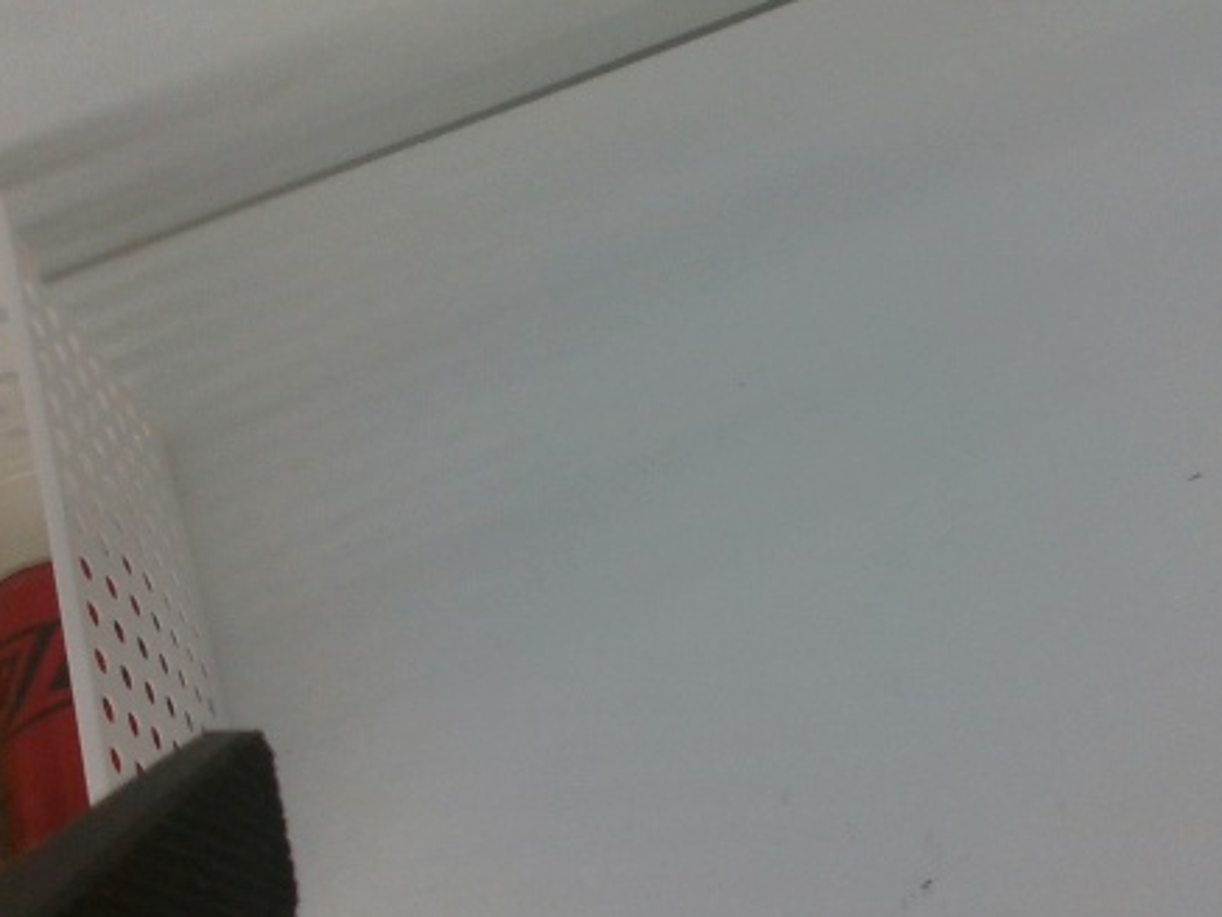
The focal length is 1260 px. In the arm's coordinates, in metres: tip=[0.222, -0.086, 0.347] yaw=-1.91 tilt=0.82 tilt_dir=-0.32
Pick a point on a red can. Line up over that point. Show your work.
Red can: pixel (40, 733)
Going straight down, the gripper lands: below the image
Offset right in the image ≈ -0.235 m
Offset up in the image ≈ 0.089 m
Image right, in the arm's axes = (cos(yaw), sin(yaw)) = (cos(-1.91), sin(-1.91)) = (-0.333, -0.943)
Image up, in the arm's axes = (-sin(yaw), cos(yaw)) = (0.943, -0.333)
Move = offset right · image right + offset up · image up = -0.235 · (-0.333, -0.943) + 0.089 · (0.943, -0.333) = (0.162, 0.192) m
New position = tip + move = (0.222, -0.086) + (0.162, 0.192) = (0.384, 0.106) m
Length of the move = √(0.162² + 0.192²) = 0.251 m
Lined up to begin with (within 0.02 m)? 0.251 ≥ 0.02, so no
